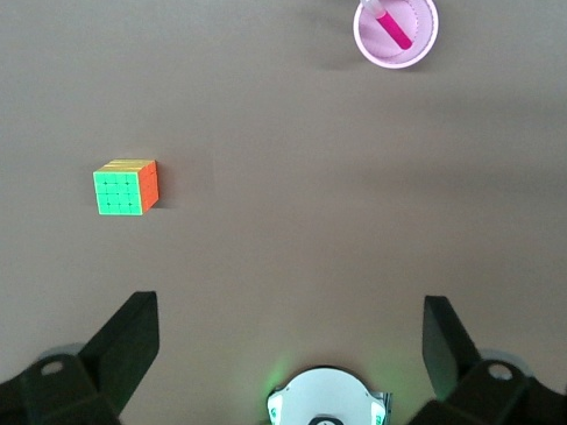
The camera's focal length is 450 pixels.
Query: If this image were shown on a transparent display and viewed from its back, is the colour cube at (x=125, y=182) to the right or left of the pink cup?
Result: right
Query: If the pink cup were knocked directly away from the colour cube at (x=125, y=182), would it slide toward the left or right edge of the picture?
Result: right
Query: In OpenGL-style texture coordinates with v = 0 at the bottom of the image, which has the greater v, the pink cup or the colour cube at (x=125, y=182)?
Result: the pink cup
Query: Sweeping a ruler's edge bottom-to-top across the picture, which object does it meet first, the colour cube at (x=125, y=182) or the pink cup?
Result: the colour cube
